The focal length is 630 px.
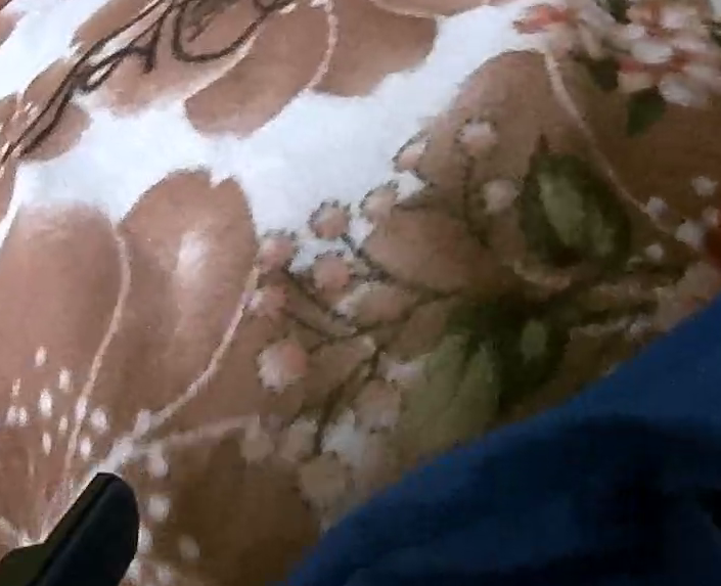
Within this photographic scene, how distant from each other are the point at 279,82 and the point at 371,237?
7.2 centimetres

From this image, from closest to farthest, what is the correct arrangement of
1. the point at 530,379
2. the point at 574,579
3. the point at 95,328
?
the point at 574,579
the point at 530,379
the point at 95,328

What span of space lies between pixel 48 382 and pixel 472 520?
0.408 ft

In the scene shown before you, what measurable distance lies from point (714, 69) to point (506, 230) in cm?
8.4

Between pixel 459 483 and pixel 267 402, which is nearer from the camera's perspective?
pixel 459 483

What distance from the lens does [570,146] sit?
154 mm

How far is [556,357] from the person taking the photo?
0.433 feet

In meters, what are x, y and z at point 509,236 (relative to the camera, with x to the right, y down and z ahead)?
(0.035, -0.014, 0.148)

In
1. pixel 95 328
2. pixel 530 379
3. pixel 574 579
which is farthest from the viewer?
pixel 95 328

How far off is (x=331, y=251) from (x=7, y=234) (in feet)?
0.40

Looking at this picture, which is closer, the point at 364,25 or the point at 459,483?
the point at 459,483

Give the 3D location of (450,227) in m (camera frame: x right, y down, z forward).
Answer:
(0.022, -0.016, 0.153)

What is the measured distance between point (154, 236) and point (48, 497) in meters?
0.08

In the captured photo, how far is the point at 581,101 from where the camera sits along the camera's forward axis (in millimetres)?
159

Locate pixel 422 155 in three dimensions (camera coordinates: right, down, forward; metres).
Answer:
(0.016, -0.037, 0.165)

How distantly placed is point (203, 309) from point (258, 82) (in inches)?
3.26

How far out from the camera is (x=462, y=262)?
14.7 centimetres

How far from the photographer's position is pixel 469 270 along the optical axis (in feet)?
0.48

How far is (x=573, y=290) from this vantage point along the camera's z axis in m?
0.14

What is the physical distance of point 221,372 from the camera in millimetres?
149

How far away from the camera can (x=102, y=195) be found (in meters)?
0.19

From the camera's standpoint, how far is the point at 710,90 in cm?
15.1

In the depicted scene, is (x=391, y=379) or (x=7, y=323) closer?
(x=391, y=379)
